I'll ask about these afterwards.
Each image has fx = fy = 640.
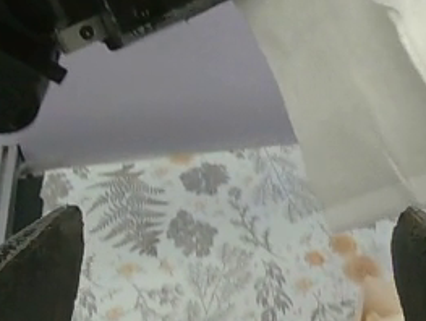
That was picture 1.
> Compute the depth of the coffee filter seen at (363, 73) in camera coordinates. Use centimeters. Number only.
17.8
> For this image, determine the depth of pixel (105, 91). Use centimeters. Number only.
83.2
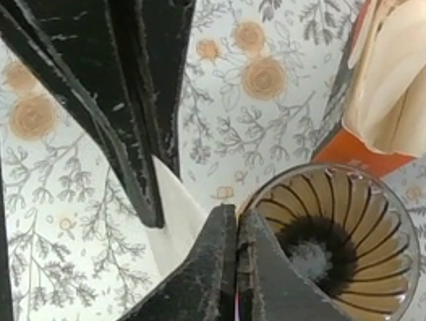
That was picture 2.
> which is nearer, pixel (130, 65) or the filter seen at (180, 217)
pixel (130, 65)
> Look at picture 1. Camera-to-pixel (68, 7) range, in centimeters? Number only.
25.4
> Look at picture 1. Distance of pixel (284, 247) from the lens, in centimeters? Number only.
72.3
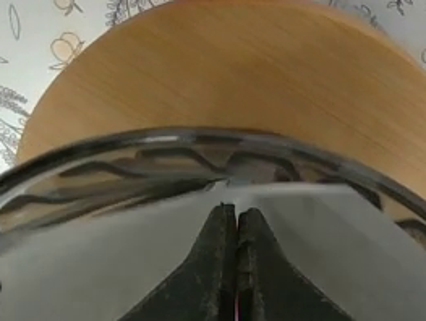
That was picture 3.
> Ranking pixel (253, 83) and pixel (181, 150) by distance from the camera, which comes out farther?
pixel (253, 83)
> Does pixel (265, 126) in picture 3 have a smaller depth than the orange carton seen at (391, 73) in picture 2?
yes
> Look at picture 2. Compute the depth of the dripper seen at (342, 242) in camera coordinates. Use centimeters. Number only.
42.3
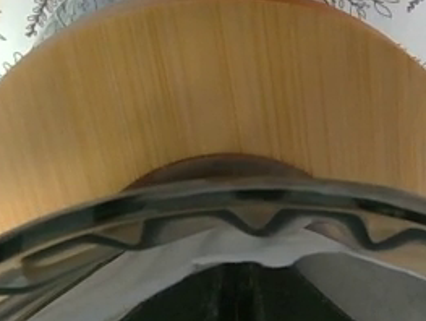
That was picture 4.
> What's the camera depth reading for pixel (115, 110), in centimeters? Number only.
12.6
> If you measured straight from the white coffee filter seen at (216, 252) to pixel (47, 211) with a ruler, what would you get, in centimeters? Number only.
4.0
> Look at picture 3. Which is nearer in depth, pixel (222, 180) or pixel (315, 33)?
pixel (222, 180)
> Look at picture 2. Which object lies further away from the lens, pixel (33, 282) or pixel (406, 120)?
pixel (33, 282)
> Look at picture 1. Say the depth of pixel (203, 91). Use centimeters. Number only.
85.1
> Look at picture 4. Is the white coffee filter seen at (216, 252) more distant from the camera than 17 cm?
no
